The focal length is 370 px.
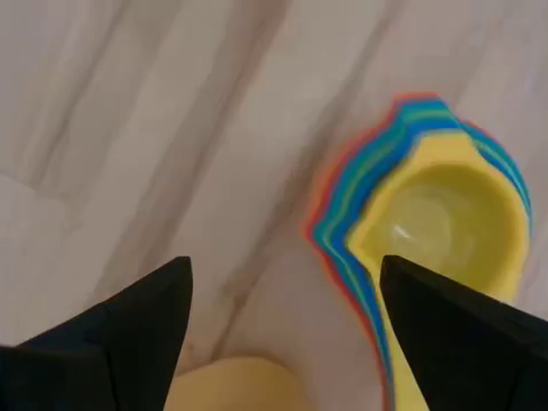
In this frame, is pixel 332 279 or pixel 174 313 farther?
pixel 332 279

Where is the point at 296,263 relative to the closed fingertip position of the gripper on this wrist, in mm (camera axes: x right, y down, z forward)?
(7, 10, 76)

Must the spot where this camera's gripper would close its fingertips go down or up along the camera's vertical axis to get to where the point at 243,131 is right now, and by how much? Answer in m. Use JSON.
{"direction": "up", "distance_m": 0.055}

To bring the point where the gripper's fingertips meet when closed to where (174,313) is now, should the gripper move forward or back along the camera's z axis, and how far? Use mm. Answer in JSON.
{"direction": "back", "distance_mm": 23}

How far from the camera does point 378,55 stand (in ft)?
0.59

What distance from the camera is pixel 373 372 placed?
0.631ft

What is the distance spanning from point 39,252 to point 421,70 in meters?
0.21

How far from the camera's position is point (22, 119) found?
0.564ft

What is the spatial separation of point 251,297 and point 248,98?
0.10m

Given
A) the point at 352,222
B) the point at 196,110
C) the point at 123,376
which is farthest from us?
the point at 196,110

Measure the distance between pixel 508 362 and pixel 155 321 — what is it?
6.4 centimetres

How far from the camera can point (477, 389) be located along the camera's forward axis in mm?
70

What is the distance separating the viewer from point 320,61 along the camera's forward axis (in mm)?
179

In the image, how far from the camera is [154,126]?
17.6 centimetres

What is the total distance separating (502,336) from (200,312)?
146 mm

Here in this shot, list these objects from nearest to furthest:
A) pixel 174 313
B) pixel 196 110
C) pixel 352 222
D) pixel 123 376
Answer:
pixel 123 376 → pixel 174 313 → pixel 352 222 → pixel 196 110

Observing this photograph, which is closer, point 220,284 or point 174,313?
point 174,313

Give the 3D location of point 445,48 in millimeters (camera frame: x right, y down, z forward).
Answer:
(82, -75, 182)

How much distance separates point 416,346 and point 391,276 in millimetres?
19

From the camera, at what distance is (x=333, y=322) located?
189 millimetres

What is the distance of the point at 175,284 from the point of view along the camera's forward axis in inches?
3.40

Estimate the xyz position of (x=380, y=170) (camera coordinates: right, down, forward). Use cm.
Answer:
(3.5, -1.1, 12.4)

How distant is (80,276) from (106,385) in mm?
143

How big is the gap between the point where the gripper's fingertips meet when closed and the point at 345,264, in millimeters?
24

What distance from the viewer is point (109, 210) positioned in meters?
0.18

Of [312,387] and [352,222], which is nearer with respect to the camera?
[352,222]

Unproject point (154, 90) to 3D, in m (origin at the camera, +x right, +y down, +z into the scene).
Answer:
(-0.058, -0.055, 0.175)
